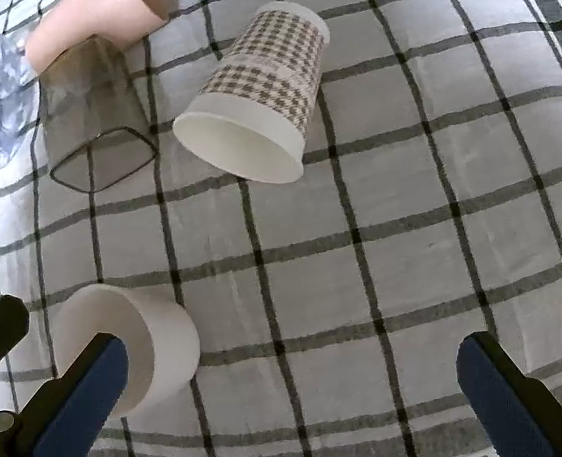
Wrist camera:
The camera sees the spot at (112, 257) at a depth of twenty-six centimetres.
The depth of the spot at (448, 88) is twenty-three centimetres.
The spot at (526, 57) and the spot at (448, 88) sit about seven centimetres from each other.
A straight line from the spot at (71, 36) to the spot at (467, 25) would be twenty-nine centimetres long.
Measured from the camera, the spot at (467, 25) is twenty-four centimetres away.
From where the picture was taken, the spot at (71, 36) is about twenty-five centimetres away.
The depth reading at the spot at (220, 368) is twenty-three centimetres.
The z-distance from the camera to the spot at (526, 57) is twenty-two centimetres.
